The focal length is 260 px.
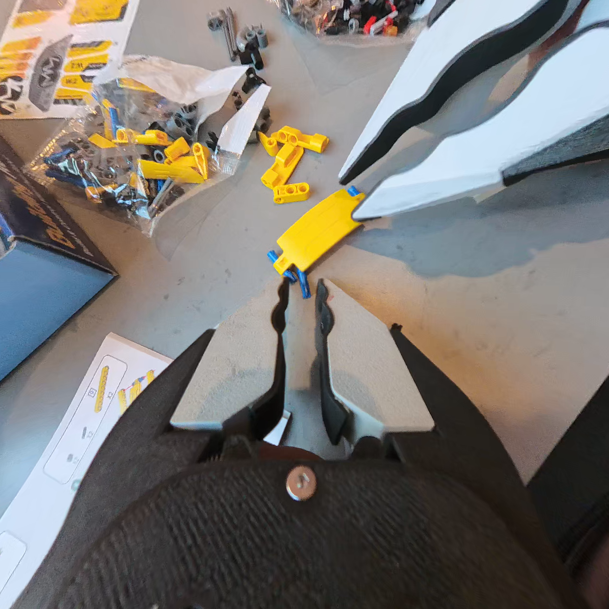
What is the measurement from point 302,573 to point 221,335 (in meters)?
0.067

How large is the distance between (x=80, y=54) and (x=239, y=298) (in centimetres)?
26.4

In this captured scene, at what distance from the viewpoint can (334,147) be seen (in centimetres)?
17.3

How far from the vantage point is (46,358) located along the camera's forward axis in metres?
0.164

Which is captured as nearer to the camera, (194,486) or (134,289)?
(194,486)

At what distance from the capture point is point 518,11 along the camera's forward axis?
8.4 cm

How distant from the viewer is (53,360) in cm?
16.3

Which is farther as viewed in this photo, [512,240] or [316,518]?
[512,240]

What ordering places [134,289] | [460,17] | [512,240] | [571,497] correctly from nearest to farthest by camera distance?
1. [460,17]
2. [512,240]
3. [134,289]
4. [571,497]

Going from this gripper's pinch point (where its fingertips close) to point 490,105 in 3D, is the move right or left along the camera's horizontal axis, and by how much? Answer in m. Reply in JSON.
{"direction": "right", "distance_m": 0.121}

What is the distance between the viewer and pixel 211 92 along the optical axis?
157 millimetres

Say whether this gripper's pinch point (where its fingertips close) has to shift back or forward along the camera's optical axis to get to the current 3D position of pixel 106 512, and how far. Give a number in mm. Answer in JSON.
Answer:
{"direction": "back", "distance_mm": 103}

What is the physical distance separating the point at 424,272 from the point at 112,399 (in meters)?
0.200

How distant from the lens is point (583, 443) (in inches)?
7.62

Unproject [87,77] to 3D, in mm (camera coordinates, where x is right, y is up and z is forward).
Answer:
(-180, 188, 212)

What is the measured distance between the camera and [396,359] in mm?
83

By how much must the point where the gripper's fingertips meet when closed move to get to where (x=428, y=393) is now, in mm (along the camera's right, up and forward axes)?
(35, -40, -81)

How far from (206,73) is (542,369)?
0.267 m

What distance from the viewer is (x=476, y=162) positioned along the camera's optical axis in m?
0.094

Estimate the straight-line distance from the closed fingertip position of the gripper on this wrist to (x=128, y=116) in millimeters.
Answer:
159

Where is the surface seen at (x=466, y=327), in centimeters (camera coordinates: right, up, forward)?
(8.9, -1.3, 14.1)

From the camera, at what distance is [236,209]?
0.565 ft

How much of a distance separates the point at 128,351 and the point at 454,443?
17.4 centimetres

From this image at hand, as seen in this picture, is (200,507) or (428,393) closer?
(200,507)

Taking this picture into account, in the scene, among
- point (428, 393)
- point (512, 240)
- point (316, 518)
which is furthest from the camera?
point (512, 240)

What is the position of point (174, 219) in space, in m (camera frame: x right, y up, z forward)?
(-0.089, 0.058, 0.176)

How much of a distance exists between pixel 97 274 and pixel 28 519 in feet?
0.452
